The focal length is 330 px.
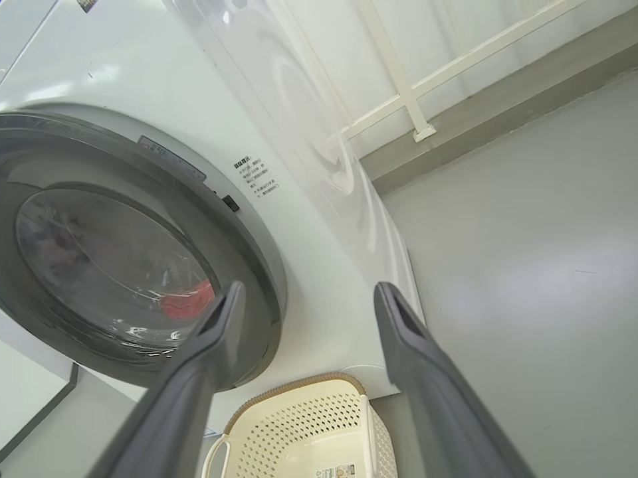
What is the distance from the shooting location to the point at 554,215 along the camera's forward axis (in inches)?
26.90

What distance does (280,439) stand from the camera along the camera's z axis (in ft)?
1.932

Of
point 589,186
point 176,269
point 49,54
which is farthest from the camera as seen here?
point 589,186

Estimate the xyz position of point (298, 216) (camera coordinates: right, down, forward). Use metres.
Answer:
(-0.024, -0.026, 0.365)

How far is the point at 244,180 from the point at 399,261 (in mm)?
382

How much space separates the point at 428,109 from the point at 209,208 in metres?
1.062

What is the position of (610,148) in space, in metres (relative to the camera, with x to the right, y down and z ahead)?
(0.637, -0.199, 0.722)

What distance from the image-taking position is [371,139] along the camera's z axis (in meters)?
1.164

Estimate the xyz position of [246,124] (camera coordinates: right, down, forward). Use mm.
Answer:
(-70, -112, 311)

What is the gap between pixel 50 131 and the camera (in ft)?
0.903

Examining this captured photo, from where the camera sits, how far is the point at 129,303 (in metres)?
0.559

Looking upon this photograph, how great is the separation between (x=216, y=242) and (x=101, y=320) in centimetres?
34.1

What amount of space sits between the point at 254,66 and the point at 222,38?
5.4 cm

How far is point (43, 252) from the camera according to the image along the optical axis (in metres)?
0.447

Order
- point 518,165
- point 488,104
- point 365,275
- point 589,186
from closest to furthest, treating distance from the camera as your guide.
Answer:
point 365,275
point 589,186
point 518,165
point 488,104

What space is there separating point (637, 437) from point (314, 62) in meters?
1.086

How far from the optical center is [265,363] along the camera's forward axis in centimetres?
43.9

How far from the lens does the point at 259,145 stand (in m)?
0.322

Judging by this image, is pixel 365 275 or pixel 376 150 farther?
pixel 376 150

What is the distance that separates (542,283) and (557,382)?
0.183 m

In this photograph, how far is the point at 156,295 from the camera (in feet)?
1.800

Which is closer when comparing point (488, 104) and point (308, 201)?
point (308, 201)

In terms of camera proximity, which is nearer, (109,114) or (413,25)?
(109,114)
